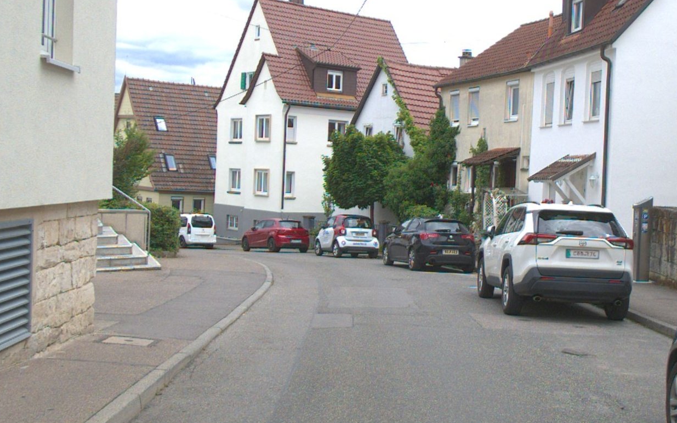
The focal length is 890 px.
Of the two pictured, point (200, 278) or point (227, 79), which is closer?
point (200, 278)

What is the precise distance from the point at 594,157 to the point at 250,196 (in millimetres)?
28998

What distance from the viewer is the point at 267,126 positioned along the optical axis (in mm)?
49173

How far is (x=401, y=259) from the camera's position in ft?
82.8

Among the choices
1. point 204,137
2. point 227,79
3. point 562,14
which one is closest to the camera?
point 562,14

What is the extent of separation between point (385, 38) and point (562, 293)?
147ft

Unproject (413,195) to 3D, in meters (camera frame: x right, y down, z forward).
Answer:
(2.95, -0.59, 34.70)

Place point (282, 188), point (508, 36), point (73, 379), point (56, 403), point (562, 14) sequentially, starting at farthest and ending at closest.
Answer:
point (282, 188)
point (508, 36)
point (562, 14)
point (73, 379)
point (56, 403)

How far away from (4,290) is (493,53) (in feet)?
97.7

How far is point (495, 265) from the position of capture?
14.8 m

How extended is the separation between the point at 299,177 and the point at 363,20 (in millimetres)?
12534

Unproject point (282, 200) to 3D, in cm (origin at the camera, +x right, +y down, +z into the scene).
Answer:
(-300, -55, 4783)

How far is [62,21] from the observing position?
825 cm

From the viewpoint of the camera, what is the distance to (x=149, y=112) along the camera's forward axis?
59.2 m

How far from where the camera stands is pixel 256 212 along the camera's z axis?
163 ft

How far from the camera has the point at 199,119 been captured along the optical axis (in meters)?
61.2

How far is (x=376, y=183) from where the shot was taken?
1488 inches

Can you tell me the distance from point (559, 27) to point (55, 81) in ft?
78.4

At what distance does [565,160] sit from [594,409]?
19.0m

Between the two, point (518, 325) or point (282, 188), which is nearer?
point (518, 325)

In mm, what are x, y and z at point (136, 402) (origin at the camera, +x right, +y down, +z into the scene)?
(-1430, 1294, 6421)

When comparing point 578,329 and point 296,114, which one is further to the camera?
point 296,114

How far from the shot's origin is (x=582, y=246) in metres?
12.4
